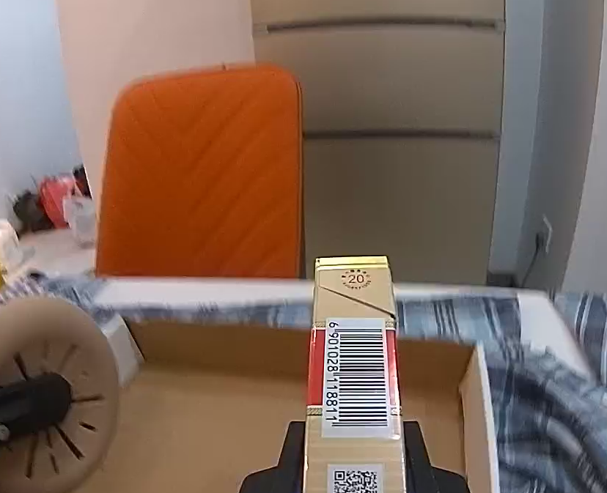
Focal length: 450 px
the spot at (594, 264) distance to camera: 102.8 cm
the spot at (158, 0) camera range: 132.2 cm
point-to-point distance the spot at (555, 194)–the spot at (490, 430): 118.0 cm
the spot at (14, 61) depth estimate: 242.2 cm
